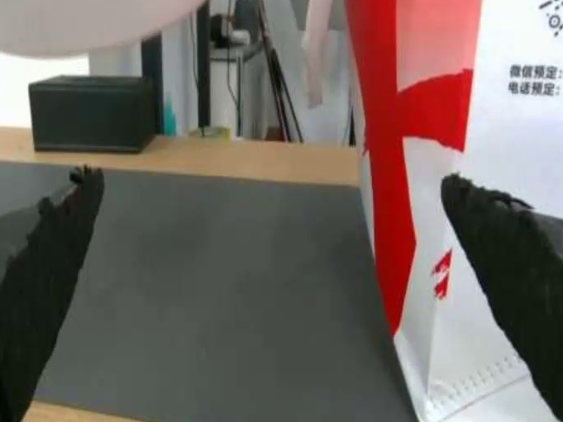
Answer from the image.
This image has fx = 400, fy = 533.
(1) What's the difference between how far the surface at (63, 363) is and how far the surface at (494, 350) is from the camera?
Solution: Something like 4.6 cm.
(2) Is the surface at (259, 188) farther from the camera than the surface at (221, 241), or is it the other way around?
Solution: The surface at (259, 188), I'd say.
(3) Which is nearer in depth, the surface at (113, 123) or the surface at (237, 204)?
Solution: Going with the surface at (237, 204).
(4) How distant is the surface at (113, 123) from the surface at (221, 241)?
Solution: The distance is about 35.2 cm.
